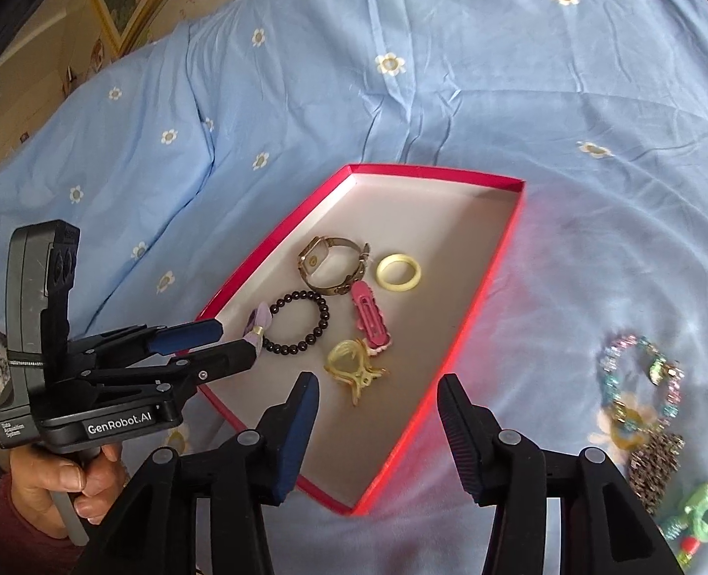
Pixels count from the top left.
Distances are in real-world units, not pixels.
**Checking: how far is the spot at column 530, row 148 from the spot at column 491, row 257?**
~182 millimeters

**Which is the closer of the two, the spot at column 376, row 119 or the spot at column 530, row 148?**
The spot at column 530, row 148 is the nearer one.

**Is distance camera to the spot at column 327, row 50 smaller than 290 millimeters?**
Nope

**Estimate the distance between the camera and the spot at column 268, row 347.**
Estimated at 233 millimeters.

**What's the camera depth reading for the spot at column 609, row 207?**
Maybe 187 millimeters.

